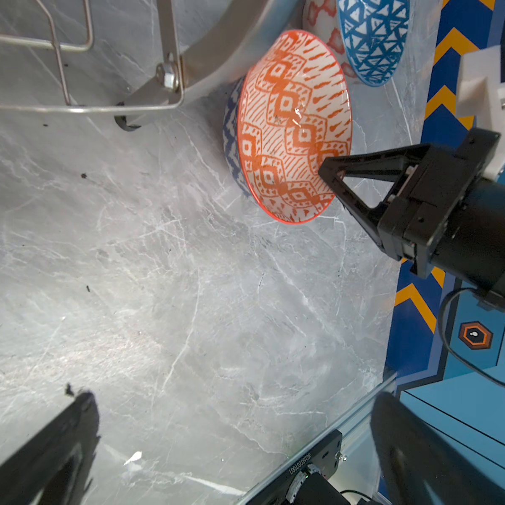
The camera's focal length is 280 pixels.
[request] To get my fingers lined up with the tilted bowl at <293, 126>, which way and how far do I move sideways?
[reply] Looks like 5.0 centimetres to the right.
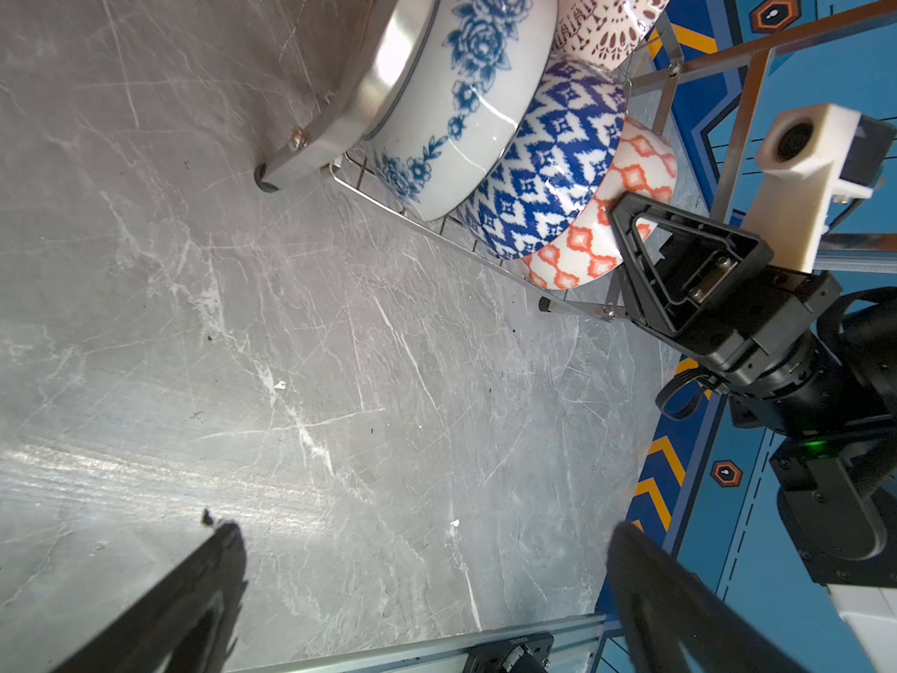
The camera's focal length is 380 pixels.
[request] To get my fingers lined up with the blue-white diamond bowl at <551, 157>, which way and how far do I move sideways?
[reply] Looks like 6.3 centimetres to the right.
